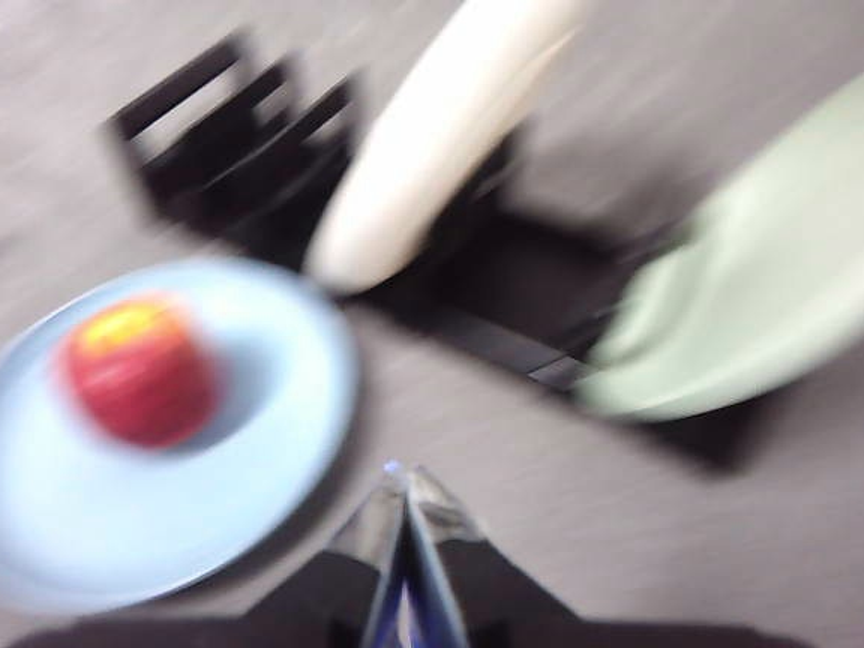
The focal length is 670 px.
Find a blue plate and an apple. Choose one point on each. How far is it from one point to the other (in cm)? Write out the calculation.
Blue plate: pixel (59, 518), depth ≈ 32.8 cm
Apple: pixel (140, 371), depth ≈ 30.2 cm
Gap across the image ≈ 8.6 cm
Depth gap = 32.8 - 30.2 = 2.6 cm
Distance = √(gap across the image² + depth gap²) = √(8.6² + 2.6²) = 9.0 cm
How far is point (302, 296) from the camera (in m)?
0.382
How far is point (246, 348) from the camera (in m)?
0.390
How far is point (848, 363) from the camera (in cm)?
35.5
